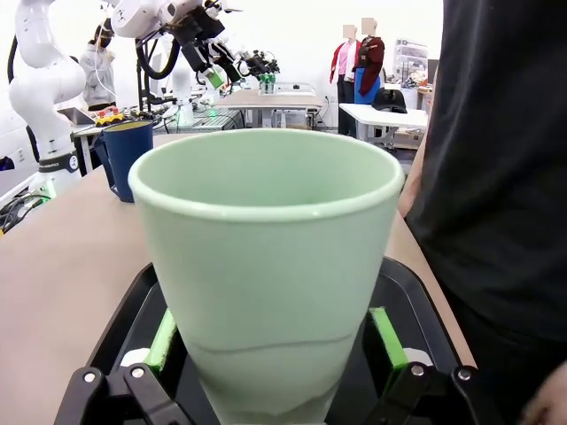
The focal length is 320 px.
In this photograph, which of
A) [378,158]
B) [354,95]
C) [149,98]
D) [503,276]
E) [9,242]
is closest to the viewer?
[378,158]

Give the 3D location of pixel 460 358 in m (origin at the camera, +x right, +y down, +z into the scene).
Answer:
(0.135, 0.106, 0.206)

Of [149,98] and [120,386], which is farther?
[149,98]

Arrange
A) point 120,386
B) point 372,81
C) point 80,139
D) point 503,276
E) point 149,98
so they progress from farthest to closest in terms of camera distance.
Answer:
point 372,81, point 149,98, point 80,139, point 503,276, point 120,386

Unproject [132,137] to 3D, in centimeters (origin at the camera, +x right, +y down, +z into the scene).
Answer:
(-21.6, -11.7, 40.9)

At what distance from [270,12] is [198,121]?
116.30 inches

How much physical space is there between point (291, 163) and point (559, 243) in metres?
0.23

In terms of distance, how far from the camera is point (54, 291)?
10.79 inches

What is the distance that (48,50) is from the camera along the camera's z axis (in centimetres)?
58.4

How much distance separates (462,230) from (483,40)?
0.18 metres

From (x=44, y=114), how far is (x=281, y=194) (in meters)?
0.80

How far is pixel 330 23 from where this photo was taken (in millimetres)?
3835

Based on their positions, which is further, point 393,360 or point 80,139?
point 80,139

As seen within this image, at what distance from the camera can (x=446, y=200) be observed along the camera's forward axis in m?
0.31

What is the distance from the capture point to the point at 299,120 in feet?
11.62

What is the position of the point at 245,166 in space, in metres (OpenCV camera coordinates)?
(-0.015, -0.021, 0.122)

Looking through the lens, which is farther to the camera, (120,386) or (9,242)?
(9,242)

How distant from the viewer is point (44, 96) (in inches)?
23.07

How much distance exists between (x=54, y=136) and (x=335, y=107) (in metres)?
4.25

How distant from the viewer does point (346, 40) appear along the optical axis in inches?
151.60

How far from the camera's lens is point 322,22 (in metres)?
3.83

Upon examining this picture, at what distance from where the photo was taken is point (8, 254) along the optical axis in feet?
1.07

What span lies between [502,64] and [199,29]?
53.2cm
